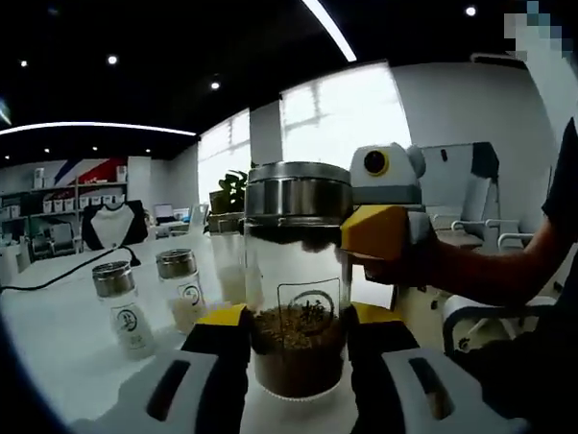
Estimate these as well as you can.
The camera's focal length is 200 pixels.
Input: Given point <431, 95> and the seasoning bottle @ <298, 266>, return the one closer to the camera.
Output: The seasoning bottle @ <298, 266>.
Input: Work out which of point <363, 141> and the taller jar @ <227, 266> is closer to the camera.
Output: The taller jar @ <227, 266>.
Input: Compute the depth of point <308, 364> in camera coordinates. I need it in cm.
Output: 7.7 cm.
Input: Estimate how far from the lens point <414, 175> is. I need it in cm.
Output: 15.4 cm.
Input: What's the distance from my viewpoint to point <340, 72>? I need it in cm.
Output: 217.6 cm.
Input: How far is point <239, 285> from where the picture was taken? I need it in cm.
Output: 24.6 cm.
